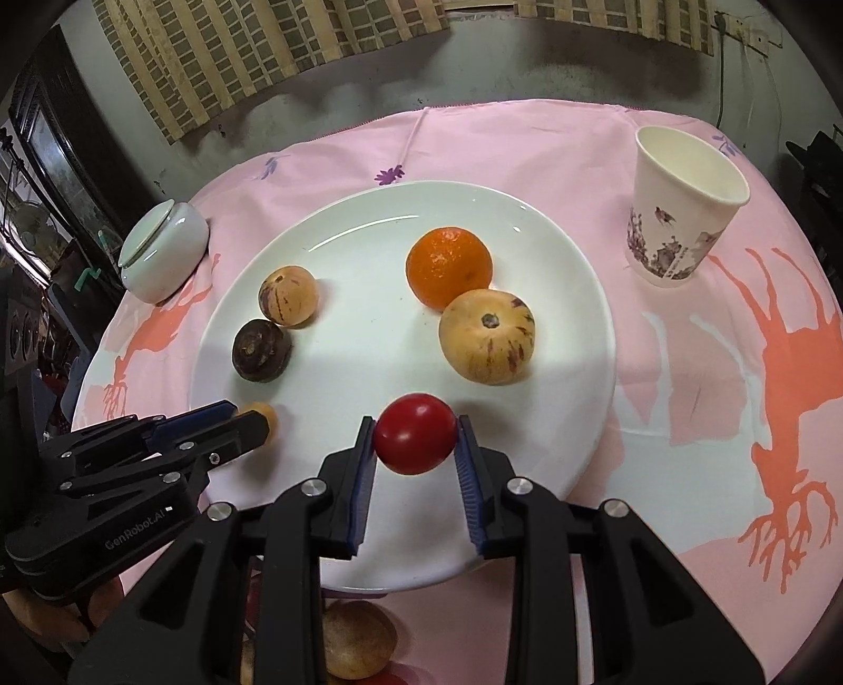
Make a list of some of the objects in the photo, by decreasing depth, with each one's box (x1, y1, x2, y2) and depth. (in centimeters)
- white ceramic jar: [118, 200, 209, 304], 27.6 cm
- white plate: [190, 181, 615, 592], 19.5 cm
- small yellow fruit: [258, 266, 319, 327], 19.1 cm
- dark brown mushroom: [232, 319, 292, 382], 18.9 cm
- small yellow fruit: [438, 289, 535, 385], 14.0 cm

